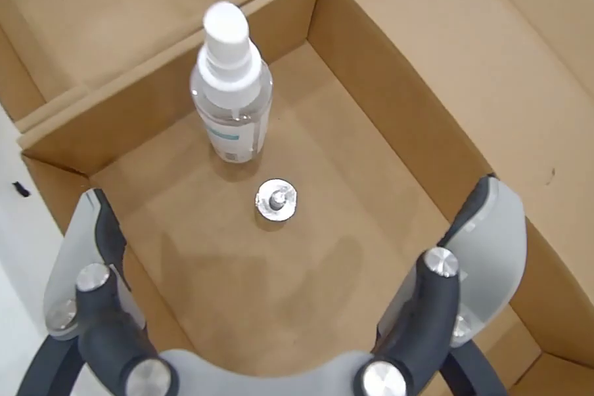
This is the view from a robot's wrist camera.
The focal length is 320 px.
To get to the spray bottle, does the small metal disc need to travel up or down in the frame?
up
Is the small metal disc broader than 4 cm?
no
